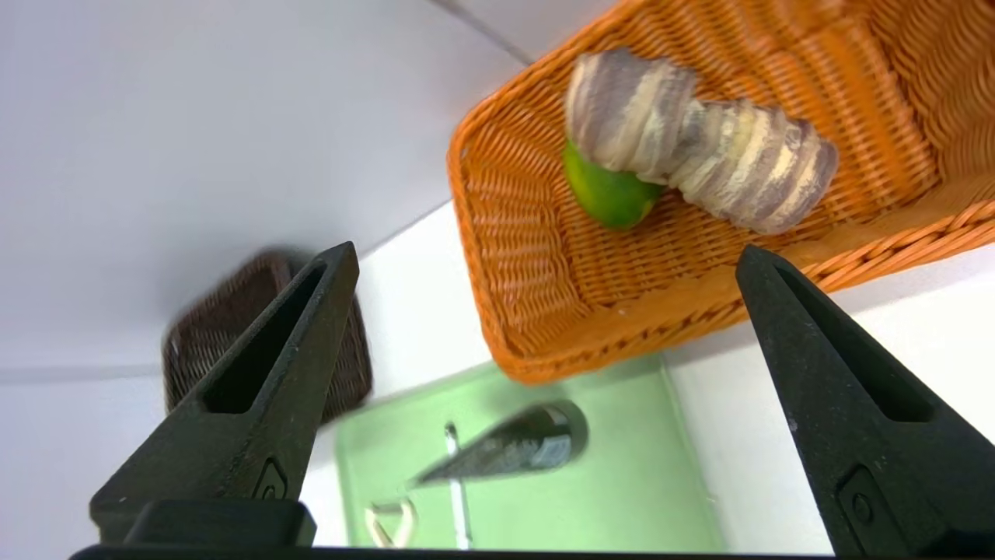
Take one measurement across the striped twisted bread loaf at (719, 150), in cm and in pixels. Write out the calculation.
Physical span ≈ 14.6 cm
Opposite edges: (569, 85), (824, 195)
Span in pixels = sqrt((824 - 569)^2 + (195 - 85)^2) = 278 px
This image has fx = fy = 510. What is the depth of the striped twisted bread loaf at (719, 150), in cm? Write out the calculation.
Depth = focal length * physical span / span in pixels = 510 * 14.6 / 278 = 26.8 cm
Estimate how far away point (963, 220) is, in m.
0.196
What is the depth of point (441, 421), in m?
0.468
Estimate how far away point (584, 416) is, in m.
0.378
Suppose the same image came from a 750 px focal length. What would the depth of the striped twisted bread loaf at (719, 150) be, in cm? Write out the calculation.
Depth = focal length * physical span / span in pixels = 750 * 14.6 / 278 = 39.4 cm
